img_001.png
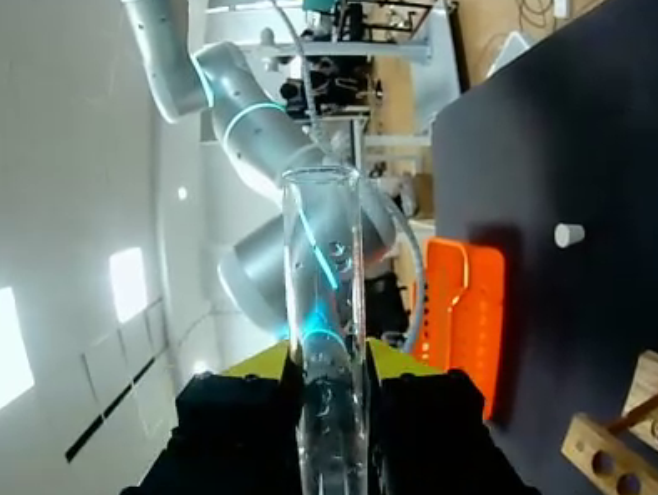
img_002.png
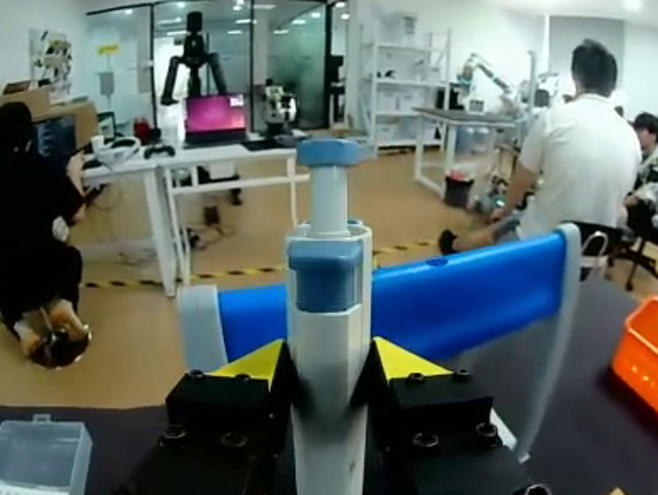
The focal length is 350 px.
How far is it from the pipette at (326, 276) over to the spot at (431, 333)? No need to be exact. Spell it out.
fifteen centimetres
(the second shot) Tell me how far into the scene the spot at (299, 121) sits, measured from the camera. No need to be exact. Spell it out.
five hundred sixty-two centimetres
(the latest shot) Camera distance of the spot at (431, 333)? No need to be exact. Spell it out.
twenty-two centimetres
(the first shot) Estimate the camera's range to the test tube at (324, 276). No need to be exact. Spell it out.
ten centimetres
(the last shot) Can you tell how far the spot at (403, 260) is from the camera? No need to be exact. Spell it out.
two hundred twenty-one centimetres
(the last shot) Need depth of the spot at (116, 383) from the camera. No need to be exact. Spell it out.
one hundred twenty-three centimetres
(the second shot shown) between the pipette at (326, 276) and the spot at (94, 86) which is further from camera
the spot at (94, 86)
